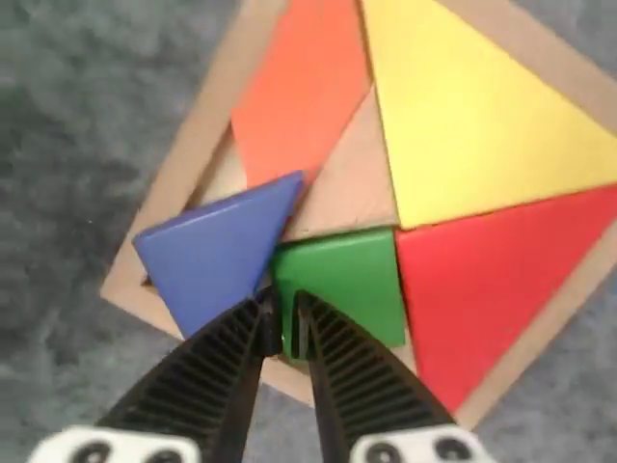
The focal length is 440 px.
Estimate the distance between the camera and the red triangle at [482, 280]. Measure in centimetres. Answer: 12.0 cm
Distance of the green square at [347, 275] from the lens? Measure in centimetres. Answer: 11.8 cm
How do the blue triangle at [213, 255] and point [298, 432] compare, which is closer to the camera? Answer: the blue triangle at [213, 255]
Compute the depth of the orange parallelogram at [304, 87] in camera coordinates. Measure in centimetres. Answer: 11.1 cm
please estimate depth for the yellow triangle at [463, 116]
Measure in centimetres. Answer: 11.0 cm
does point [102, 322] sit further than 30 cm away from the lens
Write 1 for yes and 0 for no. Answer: 0
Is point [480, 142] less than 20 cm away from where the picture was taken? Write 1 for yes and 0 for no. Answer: 1
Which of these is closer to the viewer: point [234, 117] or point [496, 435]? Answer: point [234, 117]
